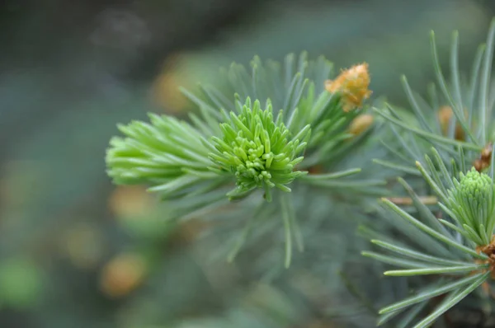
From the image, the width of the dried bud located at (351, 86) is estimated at 0.012 m.
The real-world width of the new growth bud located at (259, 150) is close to 0.025 m.
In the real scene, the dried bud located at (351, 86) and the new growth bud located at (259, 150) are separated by 0.039 m, point to point.
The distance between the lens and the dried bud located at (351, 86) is 0.223 m.
